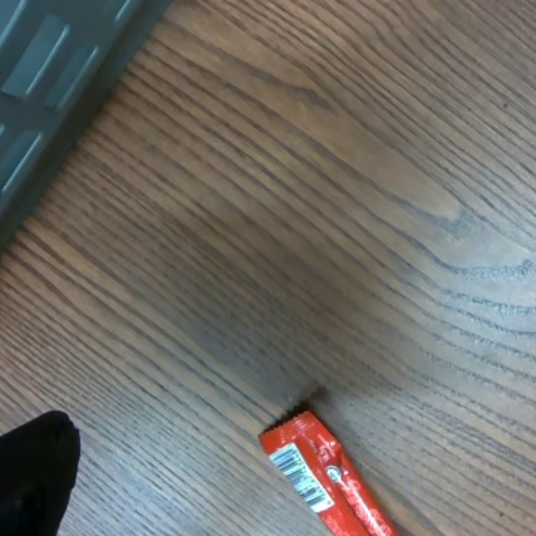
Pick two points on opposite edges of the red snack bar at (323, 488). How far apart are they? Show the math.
Real span ~ 2.7 cm
Edge pixels: (307, 502), (351, 465)
Apparent span = sqrt((351 - 307)**2 + (502 - 465)**2) = 57 px
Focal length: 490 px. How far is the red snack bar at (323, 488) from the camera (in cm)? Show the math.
Depth = focal length * real span / apparent span = 490 * 2.7 / 57 = 23.2 cm
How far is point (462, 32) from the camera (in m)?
0.206
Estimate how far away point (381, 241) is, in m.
0.215
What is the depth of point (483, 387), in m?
0.219
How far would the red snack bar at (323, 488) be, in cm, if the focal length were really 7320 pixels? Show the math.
Depth = focal length * real span / apparent span = 7320 * 2.7 / 57 = 346.7 cm
